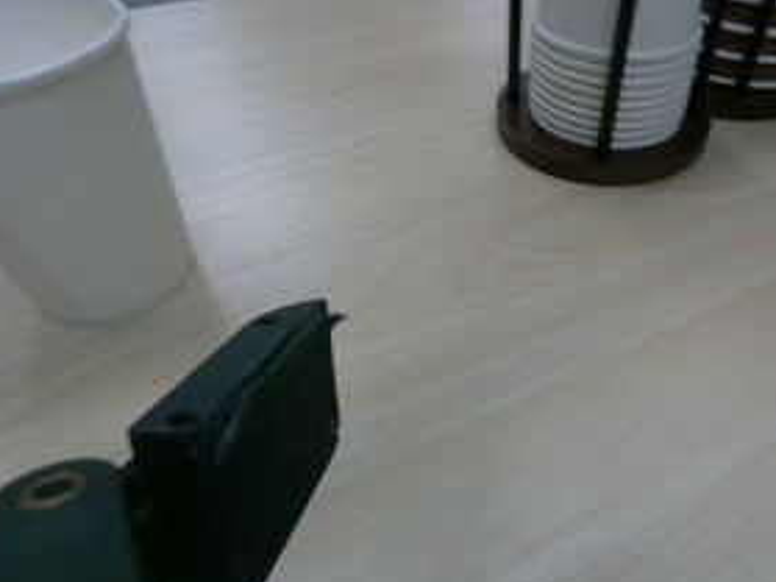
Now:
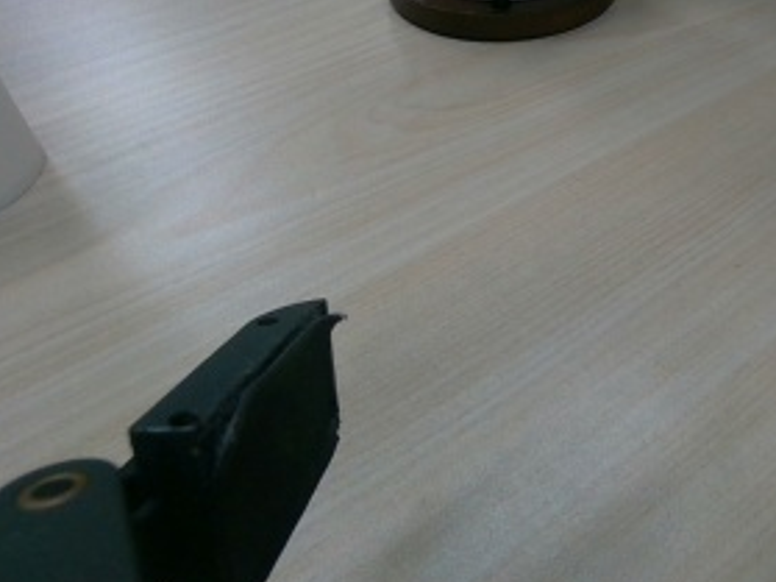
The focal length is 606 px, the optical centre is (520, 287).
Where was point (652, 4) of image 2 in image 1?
[737, 158]
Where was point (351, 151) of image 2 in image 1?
[461, 284]
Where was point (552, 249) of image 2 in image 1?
[640, 407]
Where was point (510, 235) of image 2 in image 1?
[602, 388]
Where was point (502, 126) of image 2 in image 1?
[597, 274]
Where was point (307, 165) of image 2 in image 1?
[421, 293]
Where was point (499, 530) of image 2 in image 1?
out of view
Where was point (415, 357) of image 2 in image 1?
[515, 504]
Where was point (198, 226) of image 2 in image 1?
hidden
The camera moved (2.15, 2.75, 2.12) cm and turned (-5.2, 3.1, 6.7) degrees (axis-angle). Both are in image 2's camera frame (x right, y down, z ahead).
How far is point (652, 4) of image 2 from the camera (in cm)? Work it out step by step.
In image 1: (737, 158)
Lens distortion: small
Without the rotation = (737, 158) rotated by (5.2, -3.1, -6.7) degrees = (686, 79)
Disparity in y = 79 - 4 = 75 px
Pixels from centre = 79 - 287 = -208 px
Depth = (focal length * move down - pixels from centre * move ahead) / disparity = (606 * 2.75 - (-208) * 2.12) / 75 = (1666.5 - (-440.96)) / 75 = 2107.46 / 75 = 28.1 cm
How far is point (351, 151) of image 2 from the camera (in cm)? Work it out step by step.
In image 1: (461, 284)
Lens distortion: small
Without the rotation = (461, 284) rotated by (5.2, -3.1, -6.7) degrees = (424, 238)
Disparity in y = 238 - 151 = 87 px
Pixels from centre = 238 - 287 = -49 px
Depth = (focal length * move down - pixels from centre * move ahead) / disparity = (606 * 2.75 - (-49) * 2.12) / 87 = (1666.5 - (-103.88)) / 87 = 1770.38 / 87 = 20.3 cm
